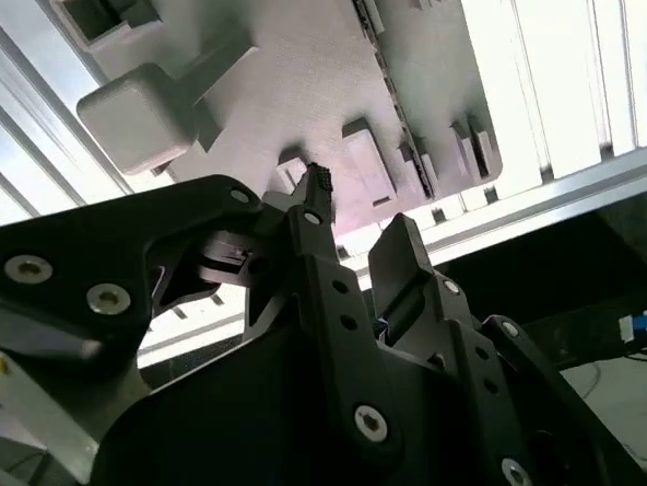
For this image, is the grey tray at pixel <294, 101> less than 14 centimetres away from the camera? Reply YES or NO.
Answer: NO
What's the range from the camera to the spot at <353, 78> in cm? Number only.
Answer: 26.0
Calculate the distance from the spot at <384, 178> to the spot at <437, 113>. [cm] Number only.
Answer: 5.3
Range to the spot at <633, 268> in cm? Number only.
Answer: 95.2
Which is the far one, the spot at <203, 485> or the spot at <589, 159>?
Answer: spot at <589, 159>
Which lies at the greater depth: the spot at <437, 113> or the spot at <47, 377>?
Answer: spot at <437, 113>
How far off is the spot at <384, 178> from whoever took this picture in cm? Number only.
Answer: 28.6
